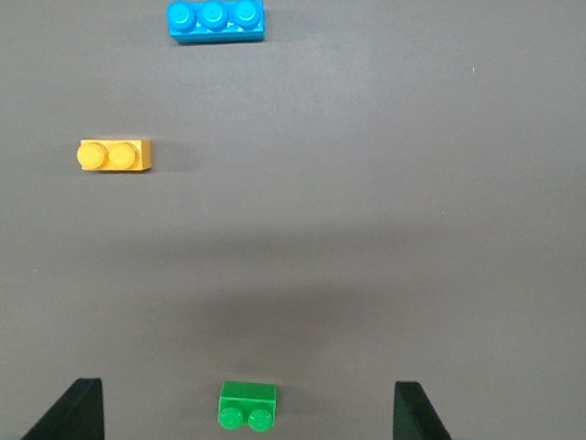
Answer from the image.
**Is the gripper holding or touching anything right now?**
No, nothing.

**If you stretched a string from the yellow block at (115, 155) straight to point (70, 369), how long would it be? Report lengths in metres. Reply in plain English.**
The distance separating the yellow block at (115, 155) and point (70, 369) is roughly 0.271m.

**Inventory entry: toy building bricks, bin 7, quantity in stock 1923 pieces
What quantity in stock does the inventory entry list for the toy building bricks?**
1923 pieces

**I need to know if point (84, 249) is closer than 0.2m to the camera.**
no

**Can you tell how far point (388, 254) is from the camera? Report lengths in metres. Reply in plain English.**
The z-distance from the camera to point (388, 254) is 0.567m.

**Tell me by how much point (70, 369) is farther from the camera than the yellow block at (115, 155). Report lengths in metres. Reply in plain English.**
The additional distance from the camera to point (70, 369), beyond the yellow block at (115, 155), is 0.091m.

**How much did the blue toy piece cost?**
I can't tell from the photo.

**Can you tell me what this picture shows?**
Three toy building bricks, one blue, one yellow and one green, sit apart on a plain grey surface, with two dark gripper fingers at the bottom edge.

